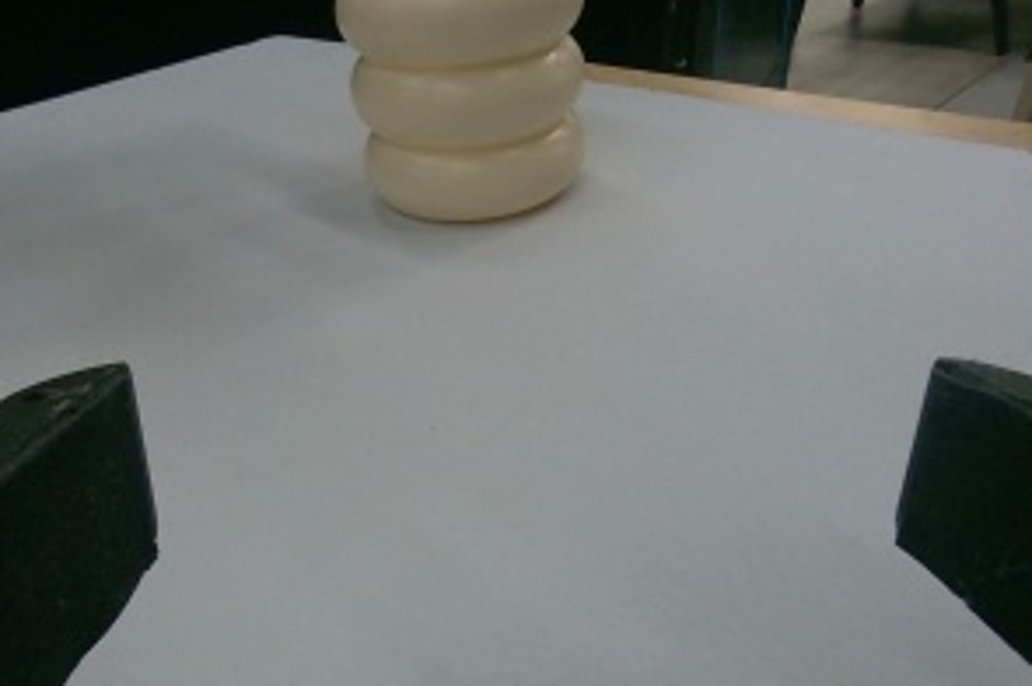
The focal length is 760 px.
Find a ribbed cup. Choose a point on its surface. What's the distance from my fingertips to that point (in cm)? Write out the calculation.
Where the fingertips would meet: at (531, 446), depth ≈ 11.2 cm
Ribbed cup: at (474, 103), depth ≈ 30.0 cm
Forward = object depth - fingertip depth = 30.0 - 11.2 = 18.8 cm
Right of the fingertips ≈ -0.8 cm
Down from the fingertips ≈ -12.4 cm
Distance = √(forward² + right² + down²) = √(18.8² + (-0.8)² + (-12.4)²) = 22.5 cm
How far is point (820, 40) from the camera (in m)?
3.102
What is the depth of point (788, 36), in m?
2.064
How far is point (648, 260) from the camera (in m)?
0.295
